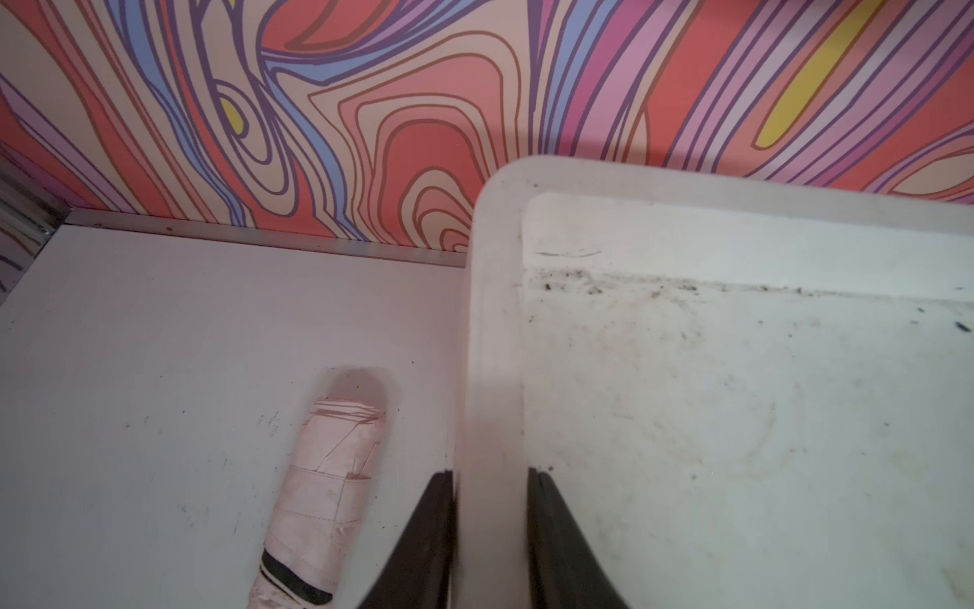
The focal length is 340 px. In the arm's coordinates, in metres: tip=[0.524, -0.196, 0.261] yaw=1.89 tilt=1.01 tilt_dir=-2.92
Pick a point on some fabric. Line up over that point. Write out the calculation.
Fabric: pixel (319, 508)
Where the gripper would land: (489, 492)
Error right in the image ≈ -0.098 m
Error up in the image ≈ 0.000 m
Image right, in the arm's axes = (cos(yaw), sin(yaw)) = (cos(1.89), sin(1.89)) = (-0.314, 0.949)
Image up, in the arm's axes = (-sin(yaw), cos(yaw)) = (-0.949, -0.314)
Move = error right · image right + error up · image up = -0.098 · (-0.314, 0.949) + 0.000 · (-0.949, -0.314) = (0.031, -0.093) m
Goal = tip + move = (0.524, -0.196) + (0.031, -0.093) = (0.555, -0.289) m
Distance to move = √(0.031² + (-0.093)²) = 0.098 m
Lined up before moving (within 0.02 m)? 0.098 ≥ 0.02, so no
